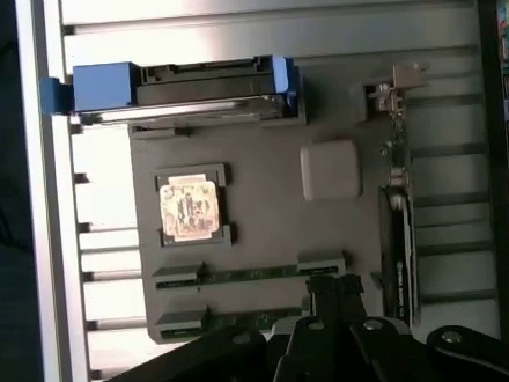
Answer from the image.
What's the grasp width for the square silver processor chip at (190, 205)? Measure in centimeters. About 4.3 centimeters
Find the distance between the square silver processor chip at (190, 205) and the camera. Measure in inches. About 13.6 inches
